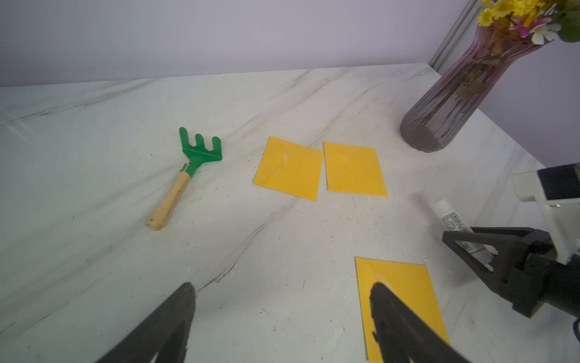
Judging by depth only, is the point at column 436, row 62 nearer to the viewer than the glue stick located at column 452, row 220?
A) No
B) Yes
A)
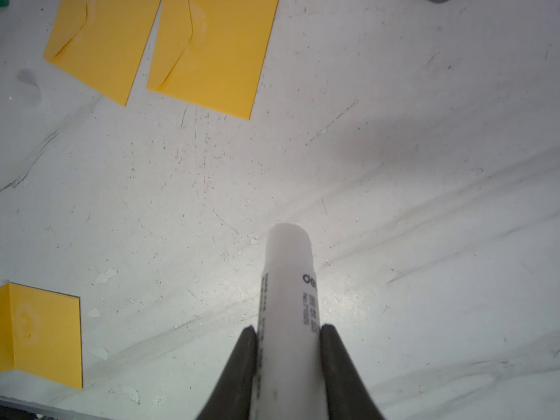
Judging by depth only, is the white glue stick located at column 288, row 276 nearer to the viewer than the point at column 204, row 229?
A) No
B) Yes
B)
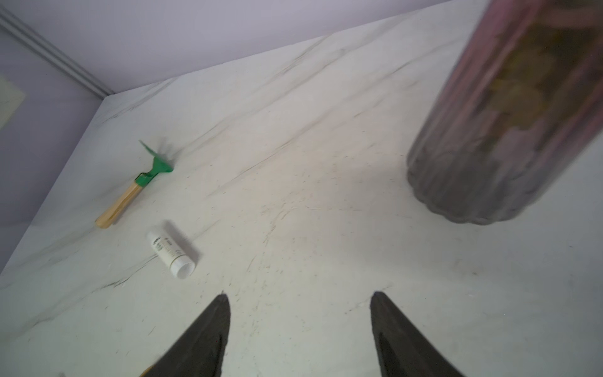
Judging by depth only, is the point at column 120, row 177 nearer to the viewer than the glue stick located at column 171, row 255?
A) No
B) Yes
A)
